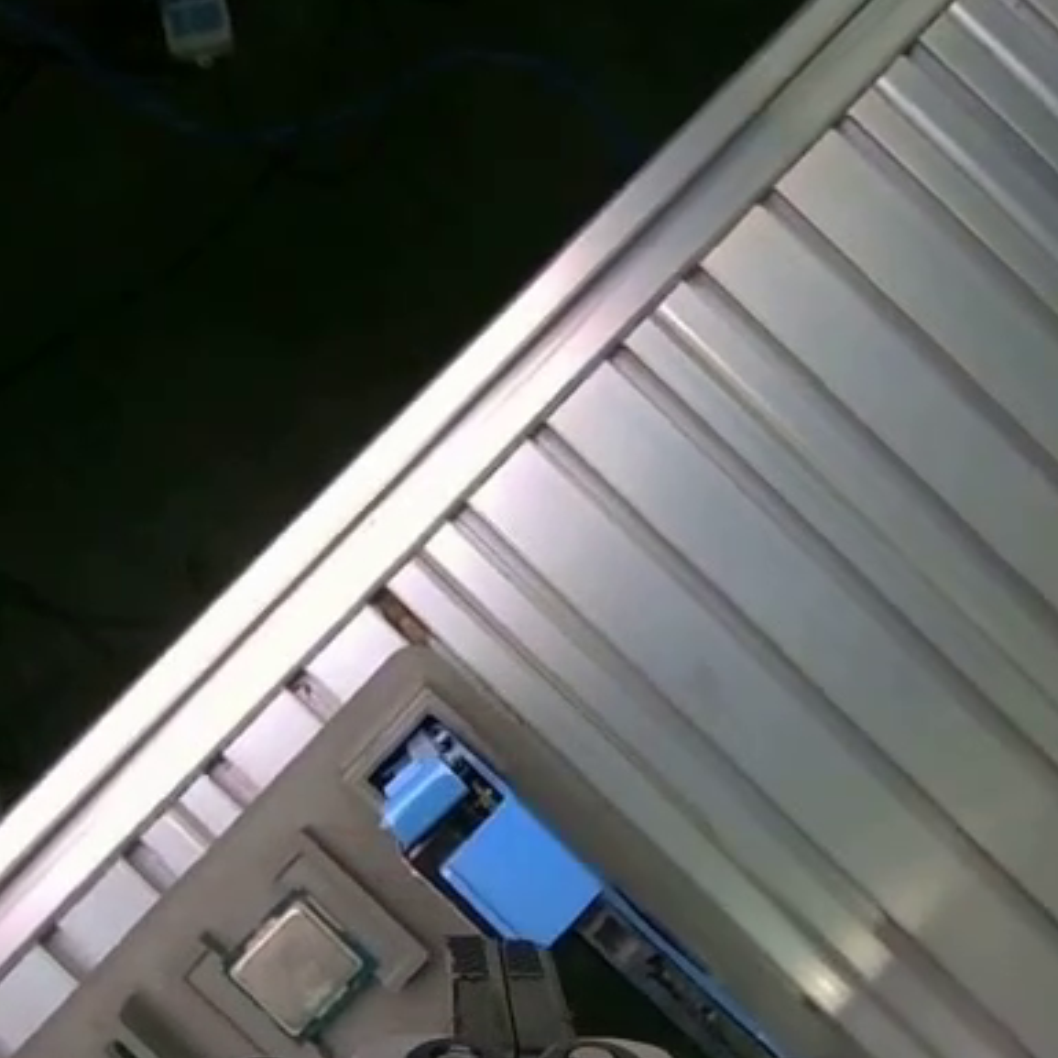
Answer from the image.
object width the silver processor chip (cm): 3.3
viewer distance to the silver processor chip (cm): 34.4
